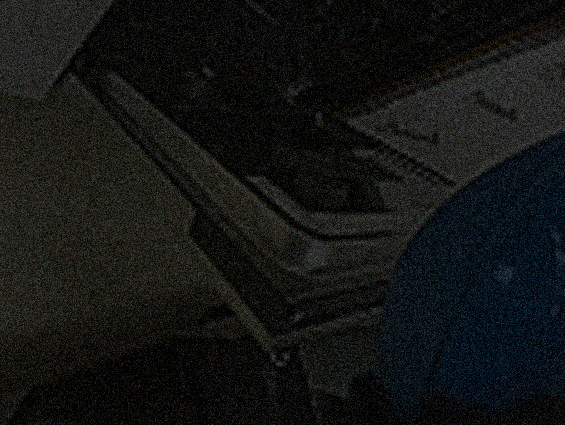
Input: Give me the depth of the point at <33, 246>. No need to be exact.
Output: Approx. 80 cm
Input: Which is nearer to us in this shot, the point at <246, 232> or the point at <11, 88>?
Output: The point at <246, 232>
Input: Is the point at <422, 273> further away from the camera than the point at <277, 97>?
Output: No
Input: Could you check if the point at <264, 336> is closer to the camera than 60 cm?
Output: Yes
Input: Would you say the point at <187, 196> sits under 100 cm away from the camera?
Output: Yes
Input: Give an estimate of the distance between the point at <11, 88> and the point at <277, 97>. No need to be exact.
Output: Approx. 55 cm
